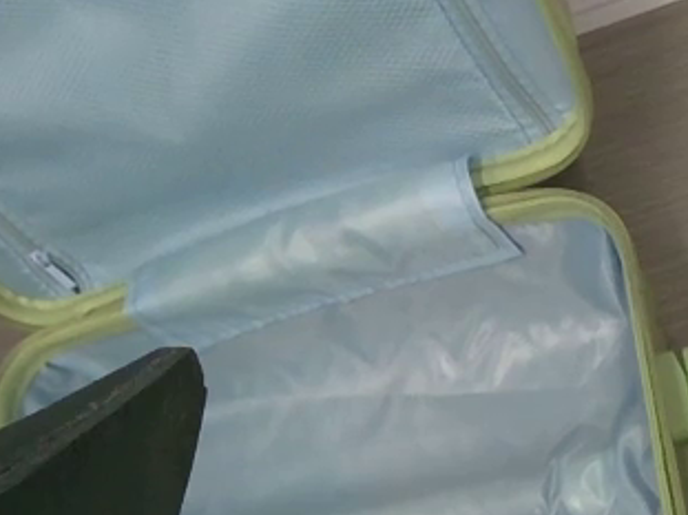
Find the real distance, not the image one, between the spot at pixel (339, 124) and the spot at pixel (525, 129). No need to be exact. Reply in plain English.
It comes to 10 cm.
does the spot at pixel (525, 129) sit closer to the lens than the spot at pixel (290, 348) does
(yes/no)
yes
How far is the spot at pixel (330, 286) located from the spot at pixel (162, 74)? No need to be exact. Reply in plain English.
Around 15 cm.
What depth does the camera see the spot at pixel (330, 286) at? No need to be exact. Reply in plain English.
The spot at pixel (330, 286) sits about 58 cm away.
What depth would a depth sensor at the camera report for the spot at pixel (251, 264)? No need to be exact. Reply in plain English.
Its depth is about 58 cm.
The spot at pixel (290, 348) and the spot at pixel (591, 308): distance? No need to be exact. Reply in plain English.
About 20 cm.
